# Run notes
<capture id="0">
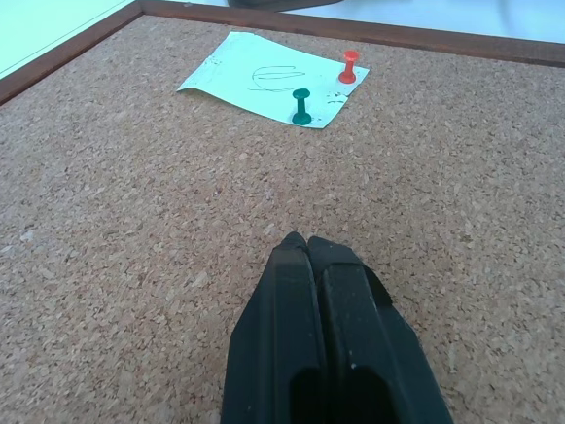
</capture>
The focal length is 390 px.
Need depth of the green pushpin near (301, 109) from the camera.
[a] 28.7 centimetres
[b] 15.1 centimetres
[b]

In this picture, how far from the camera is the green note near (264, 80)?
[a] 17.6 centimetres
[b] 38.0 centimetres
[a]

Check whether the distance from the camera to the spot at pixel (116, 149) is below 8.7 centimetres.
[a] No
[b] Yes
[a]

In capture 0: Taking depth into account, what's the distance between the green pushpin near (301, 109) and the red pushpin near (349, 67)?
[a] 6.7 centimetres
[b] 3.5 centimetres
[b]

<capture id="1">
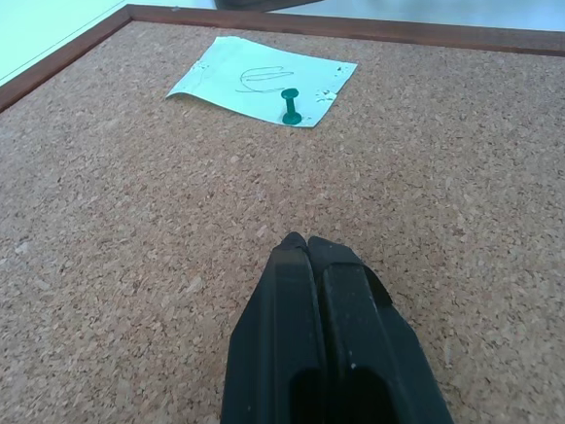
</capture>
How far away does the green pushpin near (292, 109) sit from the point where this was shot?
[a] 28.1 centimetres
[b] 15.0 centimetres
[b]

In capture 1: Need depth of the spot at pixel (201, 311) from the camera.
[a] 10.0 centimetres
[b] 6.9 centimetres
[a]

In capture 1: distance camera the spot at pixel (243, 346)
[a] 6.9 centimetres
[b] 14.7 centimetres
[a]

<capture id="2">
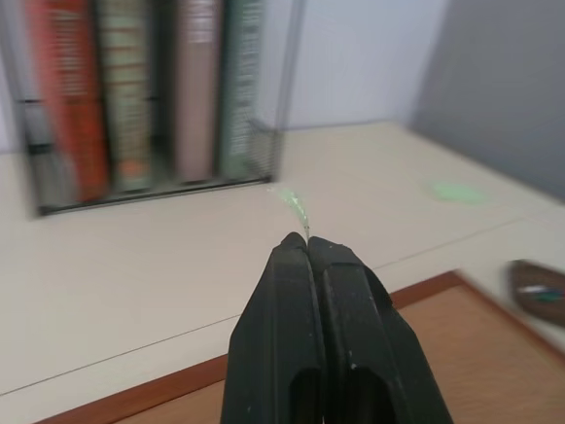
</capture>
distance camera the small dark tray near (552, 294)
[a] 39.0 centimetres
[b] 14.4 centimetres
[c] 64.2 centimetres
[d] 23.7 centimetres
[a]

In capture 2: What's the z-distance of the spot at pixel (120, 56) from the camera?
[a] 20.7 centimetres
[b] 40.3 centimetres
[b]

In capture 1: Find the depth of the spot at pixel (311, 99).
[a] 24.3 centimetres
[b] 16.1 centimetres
[b]

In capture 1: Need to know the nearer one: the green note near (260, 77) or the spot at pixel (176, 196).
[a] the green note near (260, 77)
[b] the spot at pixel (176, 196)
[b]

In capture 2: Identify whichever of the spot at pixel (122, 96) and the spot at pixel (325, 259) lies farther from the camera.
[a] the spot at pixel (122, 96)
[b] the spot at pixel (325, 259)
[a]

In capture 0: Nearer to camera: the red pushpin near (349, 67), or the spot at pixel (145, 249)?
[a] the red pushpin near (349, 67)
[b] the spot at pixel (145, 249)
[b]

